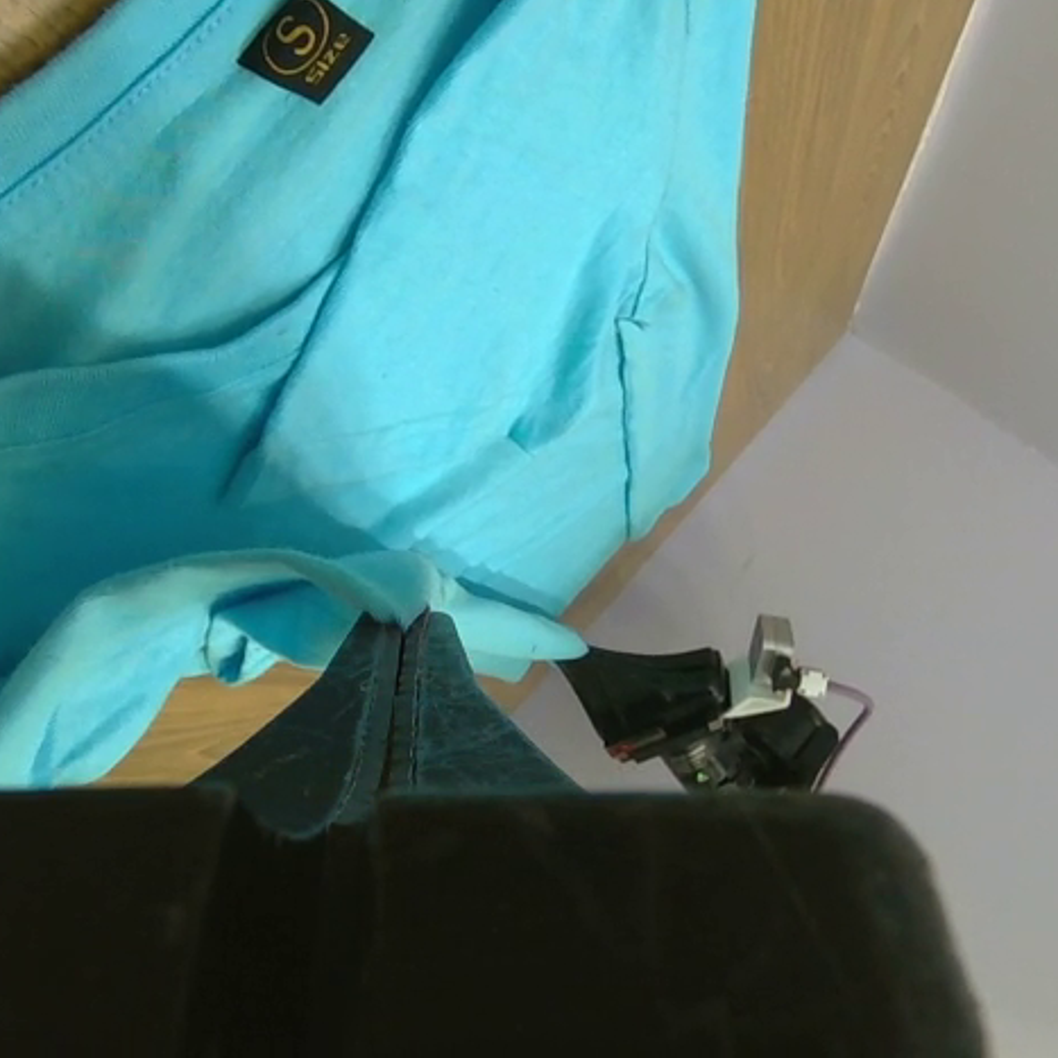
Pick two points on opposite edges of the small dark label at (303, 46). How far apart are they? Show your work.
Physical span ≈ 1.6 cm
Endpoints: (270, 21), (344, 77)
Span in pixels = √((344 − 270)² + (77 − 21)²) = 93 px
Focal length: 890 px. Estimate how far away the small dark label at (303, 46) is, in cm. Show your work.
Distance = focal length × physical span ÷ span in pixels = 890 × 1.6 ÷ 93 = 15.3 cm
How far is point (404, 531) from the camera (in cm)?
34.0
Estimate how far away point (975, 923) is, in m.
0.79
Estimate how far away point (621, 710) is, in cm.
66.7
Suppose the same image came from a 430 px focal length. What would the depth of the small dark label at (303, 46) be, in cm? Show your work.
Distance = focal length × physical span ÷ span in pixels = 430 × 1.6 ÷ 93 = 7.4 cm
